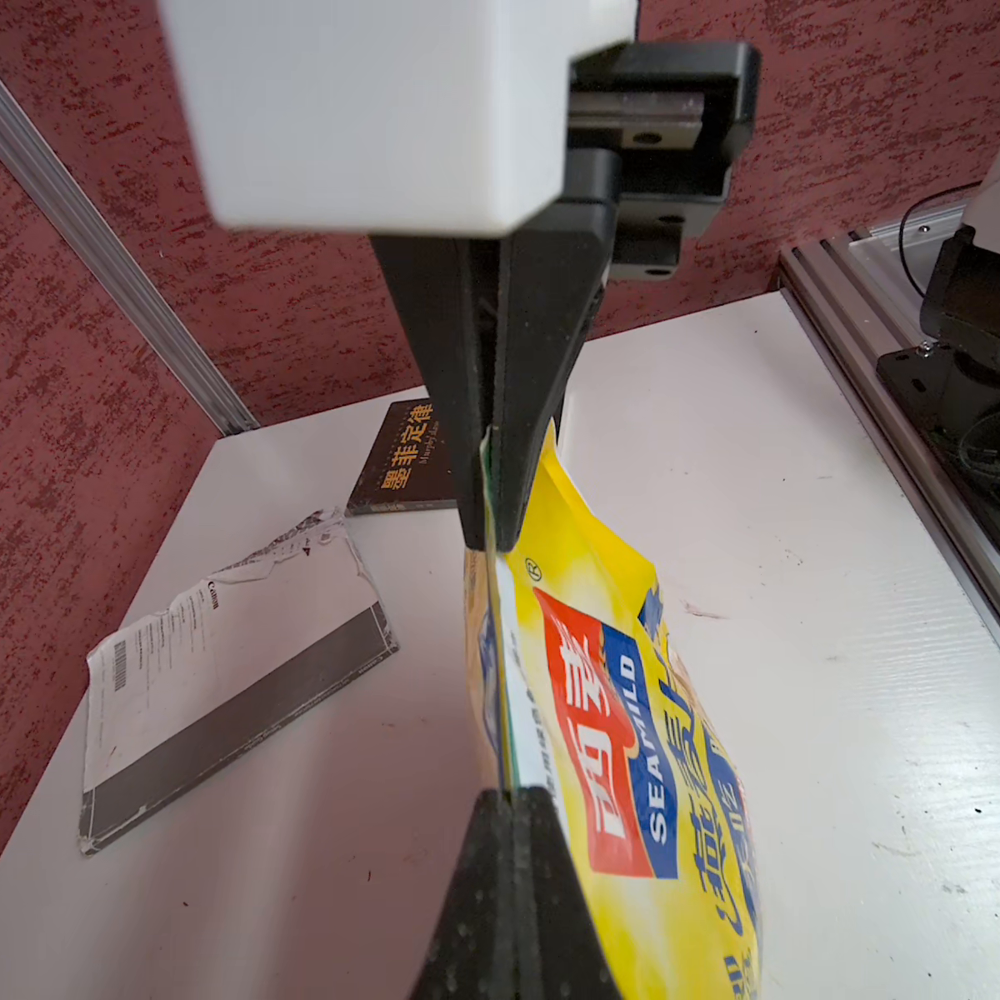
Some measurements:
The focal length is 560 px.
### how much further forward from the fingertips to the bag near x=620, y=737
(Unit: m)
0.053 m

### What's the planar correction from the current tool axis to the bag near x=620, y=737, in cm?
3.1 cm right; 4.4 cm down

